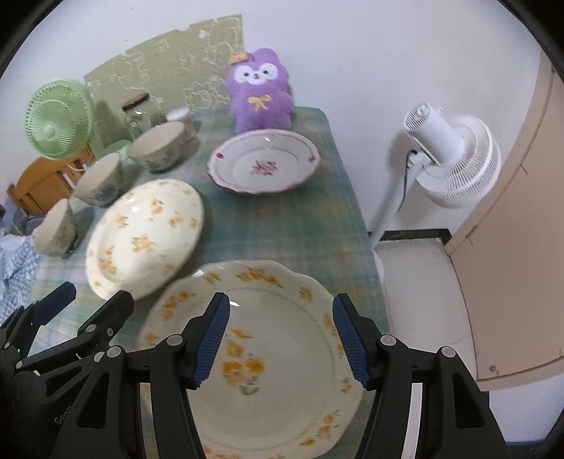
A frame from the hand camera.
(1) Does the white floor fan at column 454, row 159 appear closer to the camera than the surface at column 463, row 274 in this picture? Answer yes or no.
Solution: yes
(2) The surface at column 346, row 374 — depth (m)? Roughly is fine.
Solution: 0.16 metres
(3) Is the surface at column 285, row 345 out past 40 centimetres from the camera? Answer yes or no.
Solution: no
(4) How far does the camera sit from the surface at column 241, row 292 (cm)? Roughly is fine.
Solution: 22 centimetres
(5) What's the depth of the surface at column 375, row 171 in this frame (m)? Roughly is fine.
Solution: 0.70 metres
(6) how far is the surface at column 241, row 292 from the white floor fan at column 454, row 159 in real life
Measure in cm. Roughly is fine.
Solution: 56 centimetres
